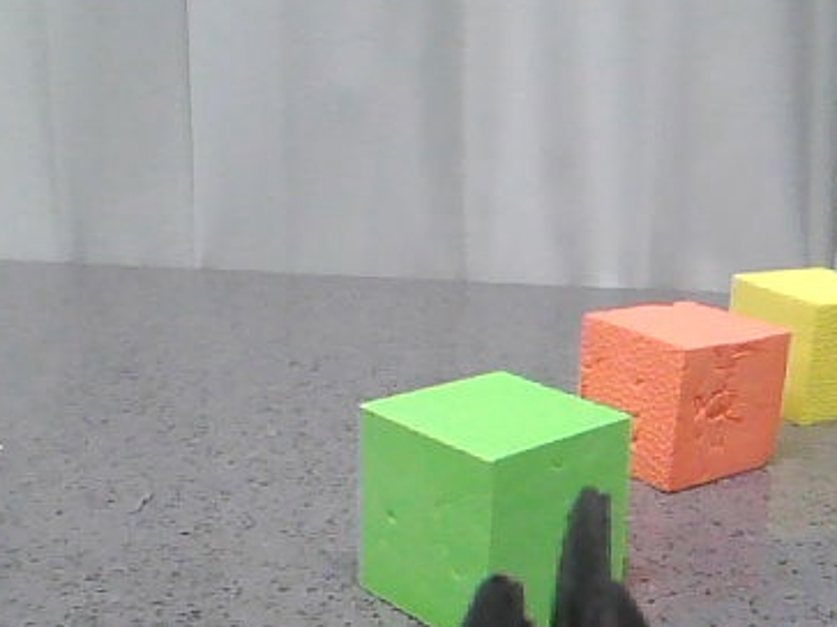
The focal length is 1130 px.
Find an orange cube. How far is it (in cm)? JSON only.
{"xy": [697, 372], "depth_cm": 43.5}
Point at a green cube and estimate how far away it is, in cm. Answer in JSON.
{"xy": [478, 464], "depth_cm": 31.0}
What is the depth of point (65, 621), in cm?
33.5
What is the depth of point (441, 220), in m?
0.783
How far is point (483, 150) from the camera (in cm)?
76.8
